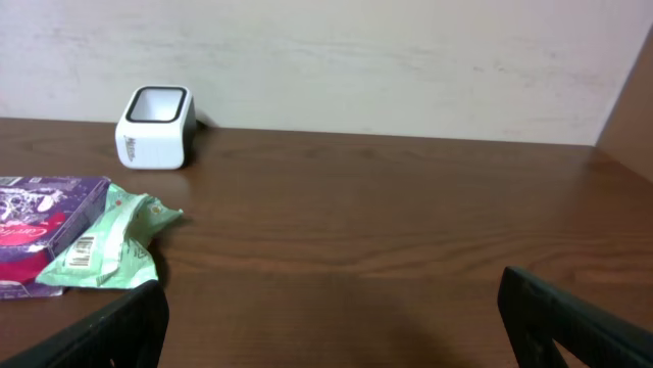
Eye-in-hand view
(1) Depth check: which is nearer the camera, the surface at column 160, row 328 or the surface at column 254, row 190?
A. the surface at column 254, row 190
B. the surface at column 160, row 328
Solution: B
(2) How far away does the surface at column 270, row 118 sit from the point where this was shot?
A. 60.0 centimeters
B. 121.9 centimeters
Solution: A
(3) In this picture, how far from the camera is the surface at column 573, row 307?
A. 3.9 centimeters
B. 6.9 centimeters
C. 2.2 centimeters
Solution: B
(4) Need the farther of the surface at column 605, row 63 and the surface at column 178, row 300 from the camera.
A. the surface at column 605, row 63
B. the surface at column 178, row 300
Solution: A
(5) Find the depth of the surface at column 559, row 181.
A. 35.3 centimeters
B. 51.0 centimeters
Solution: B
